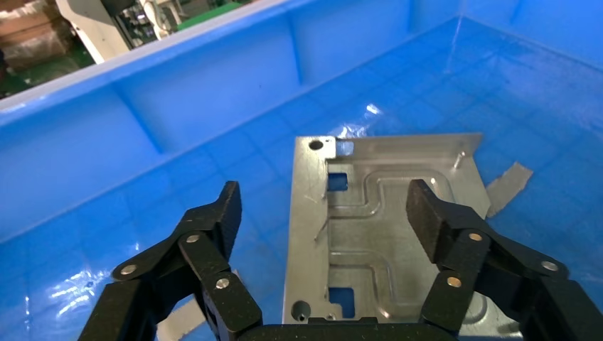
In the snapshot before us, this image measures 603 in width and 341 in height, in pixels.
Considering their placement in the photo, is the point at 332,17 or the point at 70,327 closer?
the point at 70,327

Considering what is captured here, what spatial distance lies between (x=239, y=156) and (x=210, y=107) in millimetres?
44

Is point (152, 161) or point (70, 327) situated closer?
point (70, 327)

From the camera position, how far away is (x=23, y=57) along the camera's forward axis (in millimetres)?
3500

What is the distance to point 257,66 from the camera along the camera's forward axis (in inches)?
9.41

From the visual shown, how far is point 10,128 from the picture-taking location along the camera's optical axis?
0.582 ft

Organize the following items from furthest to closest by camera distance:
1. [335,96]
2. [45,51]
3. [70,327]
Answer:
[45,51] > [335,96] > [70,327]

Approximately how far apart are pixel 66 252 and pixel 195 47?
164 millimetres

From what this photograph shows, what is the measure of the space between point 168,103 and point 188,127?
0.03m

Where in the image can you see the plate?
[377,213]

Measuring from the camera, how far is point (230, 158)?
0.24 metres

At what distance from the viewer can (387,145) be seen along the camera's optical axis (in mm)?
211

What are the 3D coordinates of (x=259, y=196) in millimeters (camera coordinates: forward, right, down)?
(218, -30, 16)

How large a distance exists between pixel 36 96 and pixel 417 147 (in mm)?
237

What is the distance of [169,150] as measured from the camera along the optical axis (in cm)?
24.4

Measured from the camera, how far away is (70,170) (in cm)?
21.1

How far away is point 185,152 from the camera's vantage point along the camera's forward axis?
0.25 meters

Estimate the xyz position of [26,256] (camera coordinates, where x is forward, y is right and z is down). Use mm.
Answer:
(209, -187, 56)
